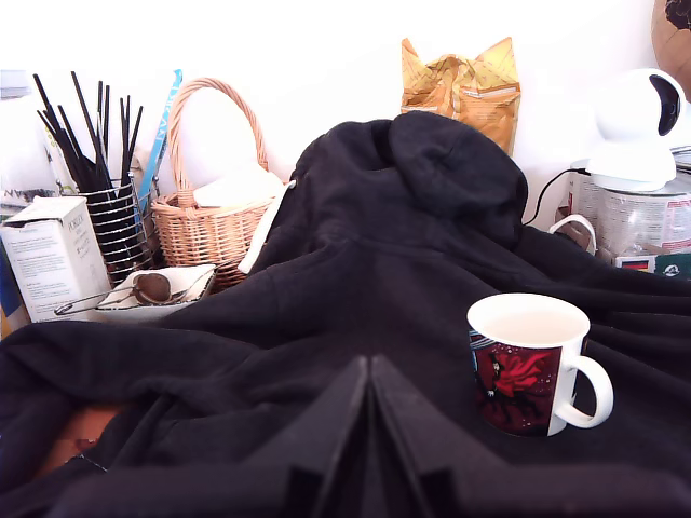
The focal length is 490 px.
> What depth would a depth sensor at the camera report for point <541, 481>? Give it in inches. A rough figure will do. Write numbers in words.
two inches
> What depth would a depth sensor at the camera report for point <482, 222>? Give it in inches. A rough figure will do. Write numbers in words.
twenty-three inches
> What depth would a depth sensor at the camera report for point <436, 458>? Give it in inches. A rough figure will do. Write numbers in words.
three inches
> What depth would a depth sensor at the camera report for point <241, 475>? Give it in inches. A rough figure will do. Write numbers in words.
two inches
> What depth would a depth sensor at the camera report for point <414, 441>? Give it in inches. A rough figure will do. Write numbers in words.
three inches
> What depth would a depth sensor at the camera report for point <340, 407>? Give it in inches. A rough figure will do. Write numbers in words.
four inches
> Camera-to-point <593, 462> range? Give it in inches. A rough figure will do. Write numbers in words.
twelve inches
